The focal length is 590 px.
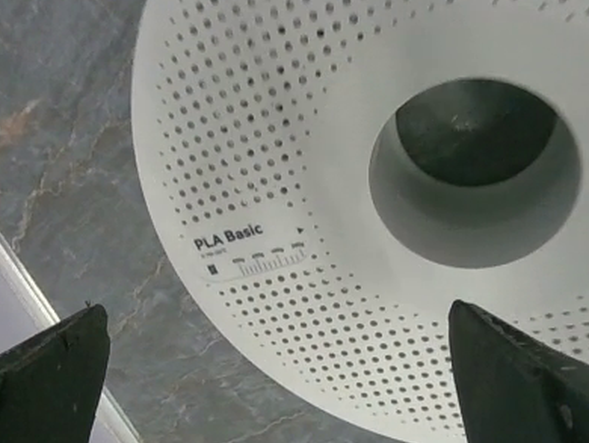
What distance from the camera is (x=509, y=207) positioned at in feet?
0.648

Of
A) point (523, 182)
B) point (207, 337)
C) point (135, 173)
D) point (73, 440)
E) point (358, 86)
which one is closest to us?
point (73, 440)

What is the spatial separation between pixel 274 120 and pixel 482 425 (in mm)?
95

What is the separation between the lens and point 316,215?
177 millimetres

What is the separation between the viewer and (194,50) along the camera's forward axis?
0.536ft

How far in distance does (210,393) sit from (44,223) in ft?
0.411

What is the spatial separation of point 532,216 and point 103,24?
17.9 cm

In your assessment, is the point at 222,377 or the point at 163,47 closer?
the point at 163,47

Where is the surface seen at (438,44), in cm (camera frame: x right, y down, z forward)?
(3.5, -4.3, 14.7)

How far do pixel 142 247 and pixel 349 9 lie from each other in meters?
0.176

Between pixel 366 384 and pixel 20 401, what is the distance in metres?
0.126

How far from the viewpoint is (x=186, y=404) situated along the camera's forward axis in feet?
1.079

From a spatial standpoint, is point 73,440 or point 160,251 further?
point 160,251

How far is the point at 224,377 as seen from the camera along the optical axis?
1.021ft

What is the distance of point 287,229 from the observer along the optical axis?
0.181m

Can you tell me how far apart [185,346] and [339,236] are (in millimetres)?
161

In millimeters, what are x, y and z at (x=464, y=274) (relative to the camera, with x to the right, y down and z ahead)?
(49, 15, 173)

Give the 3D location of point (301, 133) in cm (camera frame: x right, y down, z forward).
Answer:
(0.2, -2.4, 16.6)

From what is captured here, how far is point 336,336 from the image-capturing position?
19.4 centimetres

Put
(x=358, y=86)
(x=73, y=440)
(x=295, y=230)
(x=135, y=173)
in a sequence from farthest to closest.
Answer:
(x=135, y=173)
(x=295, y=230)
(x=358, y=86)
(x=73, y=440)

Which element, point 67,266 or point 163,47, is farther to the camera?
point 67,266

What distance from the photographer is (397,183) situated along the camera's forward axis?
0.666 feet

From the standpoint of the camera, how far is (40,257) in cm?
31.0
